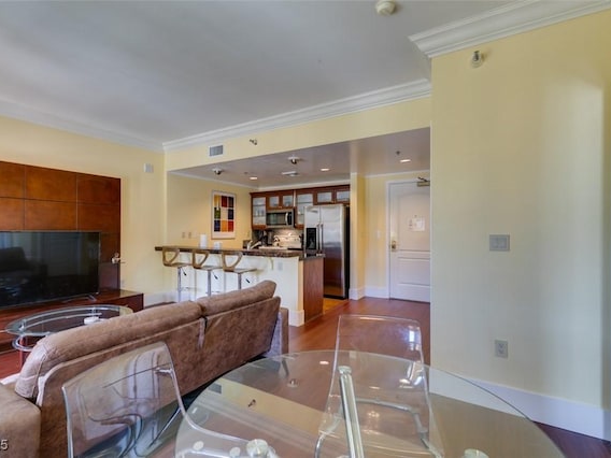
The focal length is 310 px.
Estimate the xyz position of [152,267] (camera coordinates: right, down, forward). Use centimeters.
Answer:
(-252, 62, 491)

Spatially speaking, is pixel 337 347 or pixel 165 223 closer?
pixel 337 347

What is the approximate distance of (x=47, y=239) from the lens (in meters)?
3.43

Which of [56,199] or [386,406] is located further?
[56,199]

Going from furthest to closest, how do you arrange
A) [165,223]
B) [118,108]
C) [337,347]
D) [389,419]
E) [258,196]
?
[258,196], [165,223], [118,108], [337,347], [389,419]

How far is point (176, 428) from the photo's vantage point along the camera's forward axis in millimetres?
1598

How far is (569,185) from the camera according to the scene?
201 centimetres

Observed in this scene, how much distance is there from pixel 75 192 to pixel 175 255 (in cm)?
163

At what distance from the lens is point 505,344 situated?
2173 millimetres

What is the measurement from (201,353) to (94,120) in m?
3.59

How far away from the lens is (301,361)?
2546mm

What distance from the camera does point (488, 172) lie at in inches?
87.4

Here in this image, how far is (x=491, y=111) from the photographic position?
2.22 meters

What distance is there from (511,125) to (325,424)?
7.34 ft

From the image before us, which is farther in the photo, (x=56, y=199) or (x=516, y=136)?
(x=56, y=199)

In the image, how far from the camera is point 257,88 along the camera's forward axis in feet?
10.1

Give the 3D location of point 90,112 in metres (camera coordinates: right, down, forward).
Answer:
(-2.60, -1.41, 3.60)

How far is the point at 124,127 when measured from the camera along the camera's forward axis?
13.6ft

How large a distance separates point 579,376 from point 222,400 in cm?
219

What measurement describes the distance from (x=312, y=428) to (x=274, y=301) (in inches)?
40.2

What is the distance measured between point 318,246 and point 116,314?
3617 millimetres

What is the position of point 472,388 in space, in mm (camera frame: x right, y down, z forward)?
(993, 953, 1883)

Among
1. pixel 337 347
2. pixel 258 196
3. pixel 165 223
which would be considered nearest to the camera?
pixel 337 347
